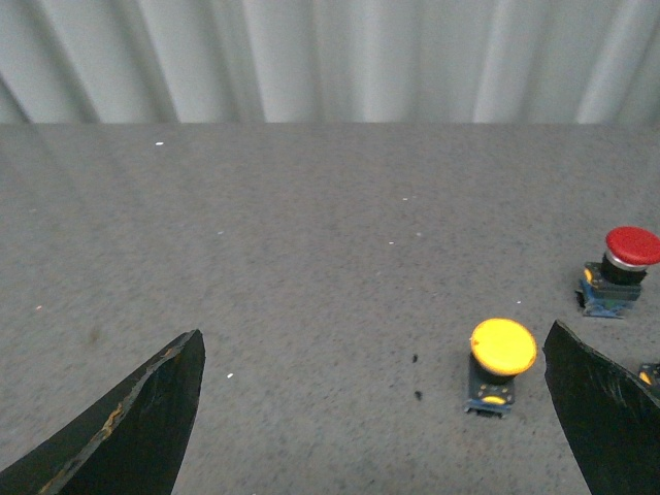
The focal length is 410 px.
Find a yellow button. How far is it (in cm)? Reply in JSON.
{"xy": [502, 344], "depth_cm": 25.0}
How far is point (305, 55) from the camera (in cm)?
58.9
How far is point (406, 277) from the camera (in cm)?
39.7
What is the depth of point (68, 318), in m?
0.399
